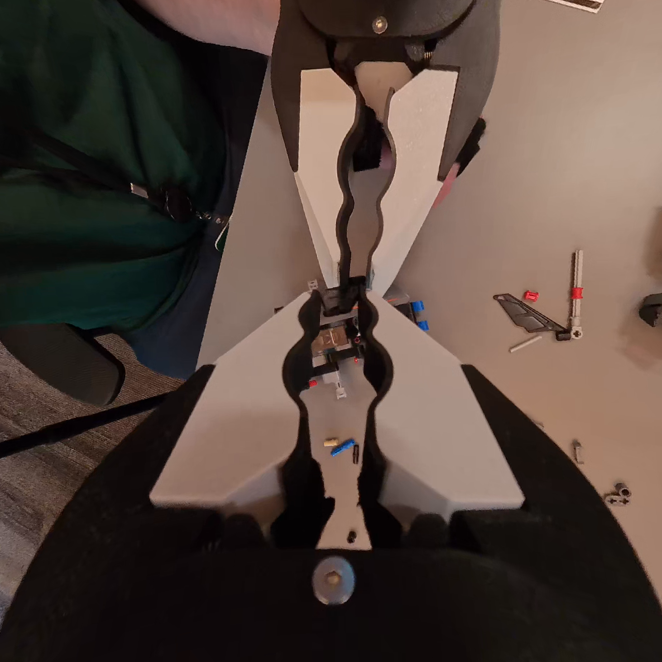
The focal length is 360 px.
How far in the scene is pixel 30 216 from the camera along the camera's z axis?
0.27 meters

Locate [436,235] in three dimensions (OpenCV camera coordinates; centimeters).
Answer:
(8.6, -7.7, 29.1)

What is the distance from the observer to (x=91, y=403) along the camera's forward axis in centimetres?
49.1

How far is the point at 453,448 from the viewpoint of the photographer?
0.236 ft

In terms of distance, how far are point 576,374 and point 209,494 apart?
11.24 inches

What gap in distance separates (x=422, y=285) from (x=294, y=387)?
222 mm

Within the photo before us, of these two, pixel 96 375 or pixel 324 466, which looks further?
pixel 96 375

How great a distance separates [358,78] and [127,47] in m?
0.24

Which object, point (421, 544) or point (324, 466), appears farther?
point (324, 466)

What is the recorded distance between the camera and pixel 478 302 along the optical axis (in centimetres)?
28.4

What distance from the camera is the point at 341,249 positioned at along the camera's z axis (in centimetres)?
16.5

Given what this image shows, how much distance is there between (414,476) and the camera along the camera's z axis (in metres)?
0.07

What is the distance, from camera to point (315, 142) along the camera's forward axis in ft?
0.52

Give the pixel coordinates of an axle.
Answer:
(576,293)

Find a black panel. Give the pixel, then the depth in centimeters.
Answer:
[524, 319], 27.2 centimeters

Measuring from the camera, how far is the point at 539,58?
260mm

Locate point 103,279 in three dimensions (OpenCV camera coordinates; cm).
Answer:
(-20.9, -4.8, 34.0)

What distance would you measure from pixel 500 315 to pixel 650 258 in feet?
0.34

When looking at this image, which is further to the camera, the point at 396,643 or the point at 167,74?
the point at 167,74
